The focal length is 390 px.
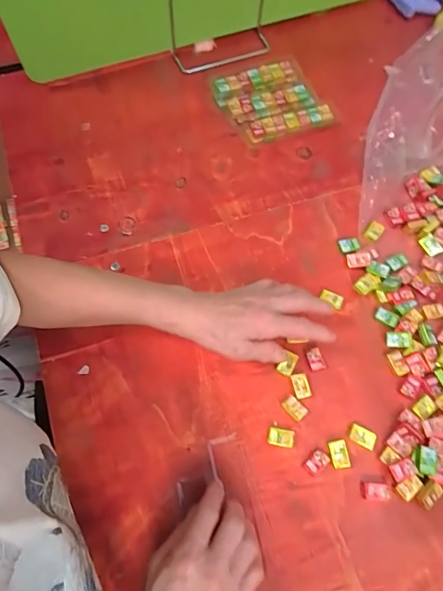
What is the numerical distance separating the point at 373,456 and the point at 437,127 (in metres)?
0.422

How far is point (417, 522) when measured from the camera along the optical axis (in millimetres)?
378

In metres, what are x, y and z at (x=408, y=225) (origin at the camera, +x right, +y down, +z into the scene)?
(0.238, -0.088, 0.507)

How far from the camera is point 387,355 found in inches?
17.58

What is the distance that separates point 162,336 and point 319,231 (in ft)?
0.801

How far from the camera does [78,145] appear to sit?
0.560 metres

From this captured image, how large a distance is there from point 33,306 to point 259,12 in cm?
57.6

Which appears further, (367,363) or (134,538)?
(367,363)

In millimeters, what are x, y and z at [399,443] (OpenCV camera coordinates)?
(183, 154, 402)

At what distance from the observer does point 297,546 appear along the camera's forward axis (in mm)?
369

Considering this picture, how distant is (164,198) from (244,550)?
16.31 inches

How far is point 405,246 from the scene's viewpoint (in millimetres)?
508

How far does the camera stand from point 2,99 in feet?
2.052

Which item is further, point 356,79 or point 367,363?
point 356,79

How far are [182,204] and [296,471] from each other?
35.4 centimetres

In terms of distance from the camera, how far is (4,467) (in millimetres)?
259

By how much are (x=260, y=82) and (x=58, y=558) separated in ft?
2.047

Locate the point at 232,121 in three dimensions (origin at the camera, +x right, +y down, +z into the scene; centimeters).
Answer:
(1.4, -25.2, 57.6)

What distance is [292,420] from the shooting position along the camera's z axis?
413 millimetres

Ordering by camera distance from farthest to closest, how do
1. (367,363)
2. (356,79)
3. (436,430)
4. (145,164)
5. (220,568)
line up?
(356,79) → (145,164) → (367,363) → (436,430) → (220,568)

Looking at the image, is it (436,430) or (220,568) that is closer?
(220,568)

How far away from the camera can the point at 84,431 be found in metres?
0.402

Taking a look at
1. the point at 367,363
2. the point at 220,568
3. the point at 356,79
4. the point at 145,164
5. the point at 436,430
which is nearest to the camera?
the point at 220,568
